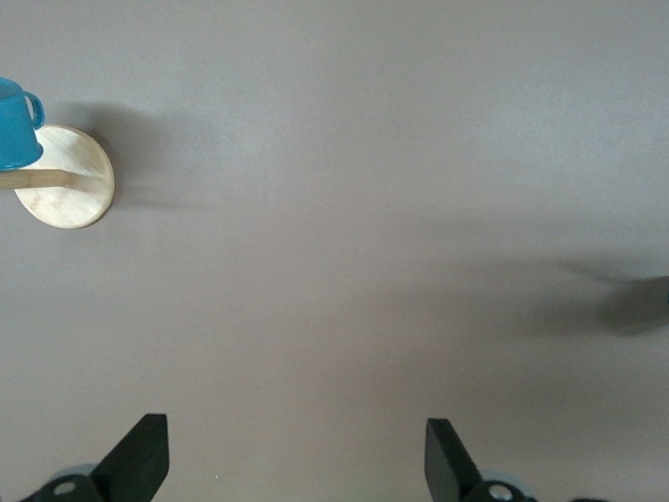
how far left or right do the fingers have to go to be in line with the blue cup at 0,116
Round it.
30 cm left
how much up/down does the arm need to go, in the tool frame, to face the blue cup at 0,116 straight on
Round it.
19 cm up
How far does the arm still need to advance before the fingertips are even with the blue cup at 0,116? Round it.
26 cm
